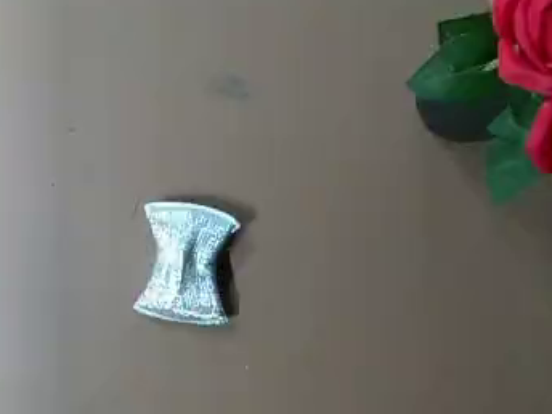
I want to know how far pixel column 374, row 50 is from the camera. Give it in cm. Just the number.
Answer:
63.2
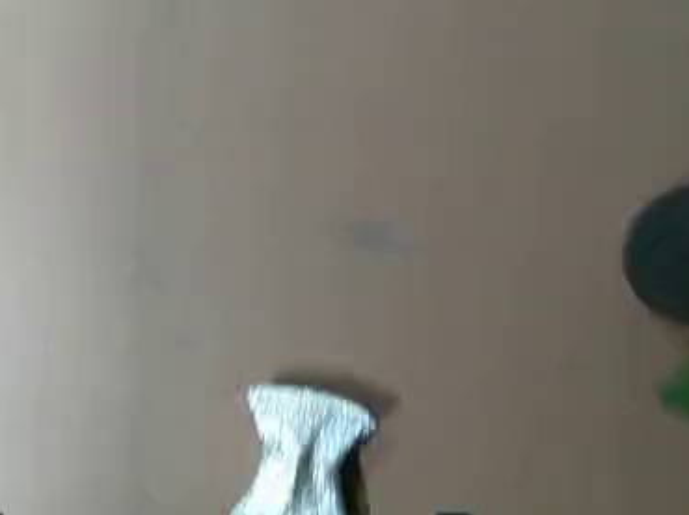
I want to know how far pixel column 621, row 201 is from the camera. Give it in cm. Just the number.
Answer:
52.0
